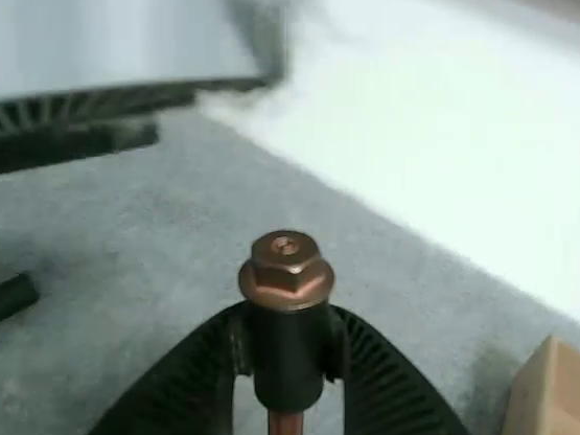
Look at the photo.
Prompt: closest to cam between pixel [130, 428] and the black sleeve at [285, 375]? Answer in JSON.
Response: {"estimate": "pixel [130, 428]"}

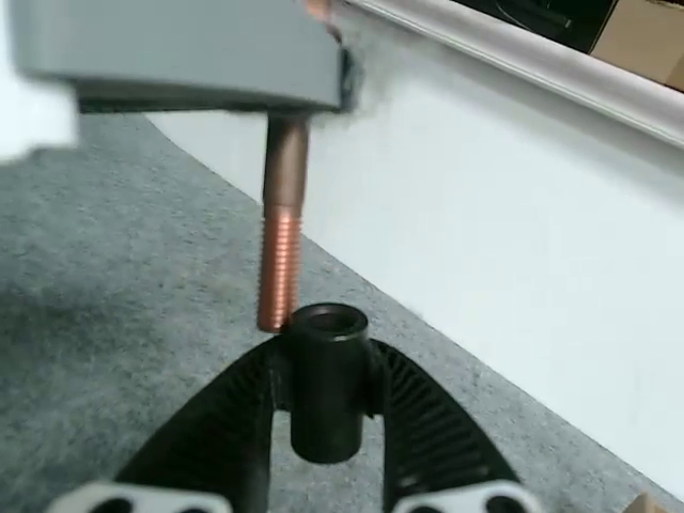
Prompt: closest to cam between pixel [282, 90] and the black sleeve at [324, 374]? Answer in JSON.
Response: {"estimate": "pixel [282, 90]"}

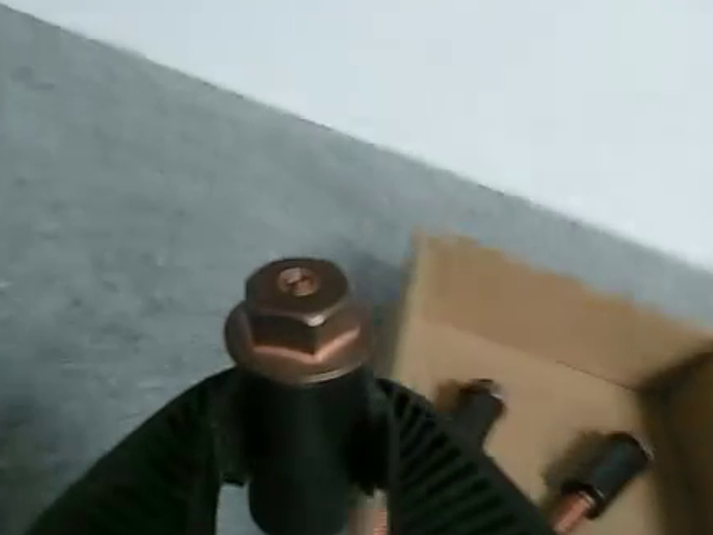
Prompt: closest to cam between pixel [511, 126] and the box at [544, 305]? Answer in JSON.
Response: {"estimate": "box at [544, 305]"}

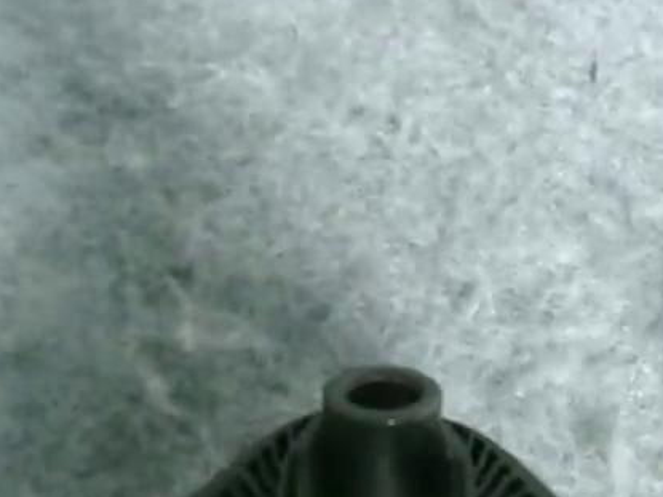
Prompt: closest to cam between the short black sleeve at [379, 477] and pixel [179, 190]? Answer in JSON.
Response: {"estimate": "short black sleeve at [379, 477]"}

